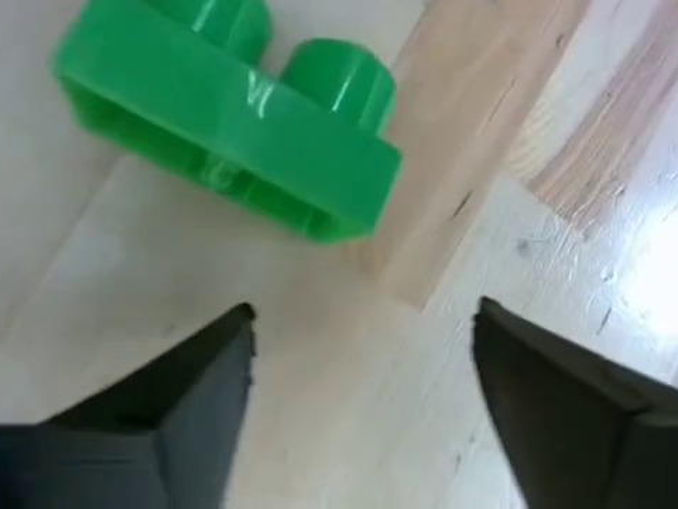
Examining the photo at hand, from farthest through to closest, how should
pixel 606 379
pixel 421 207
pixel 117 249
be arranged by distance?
pixel 421 207, pixel 117 249, pixel 606 379

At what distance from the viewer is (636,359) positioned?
156mm

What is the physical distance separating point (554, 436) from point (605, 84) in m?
0.121

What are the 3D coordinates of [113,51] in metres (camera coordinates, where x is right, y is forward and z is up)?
(-0.036, 0.071, 0.032)

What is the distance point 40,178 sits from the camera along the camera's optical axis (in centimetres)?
10.1

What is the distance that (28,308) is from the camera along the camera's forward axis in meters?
0.103

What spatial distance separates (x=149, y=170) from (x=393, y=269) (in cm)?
6.8

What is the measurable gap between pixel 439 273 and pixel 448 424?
4.5 centimetres

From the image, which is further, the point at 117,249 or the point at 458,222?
the point at 458,222

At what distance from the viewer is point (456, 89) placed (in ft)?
0.430

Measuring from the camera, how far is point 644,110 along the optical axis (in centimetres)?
15.2

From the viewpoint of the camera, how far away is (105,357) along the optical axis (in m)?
0.108

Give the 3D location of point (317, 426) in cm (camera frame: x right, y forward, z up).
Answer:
(-0.6, 12.5, -4.6)

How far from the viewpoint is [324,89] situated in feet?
0.295

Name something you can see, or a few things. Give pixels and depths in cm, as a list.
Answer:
- green brick (232, 113): 7.9 cm

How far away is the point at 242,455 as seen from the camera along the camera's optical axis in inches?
4.69

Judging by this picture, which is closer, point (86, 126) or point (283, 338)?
point (86, 126)

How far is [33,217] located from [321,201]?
0.067 m
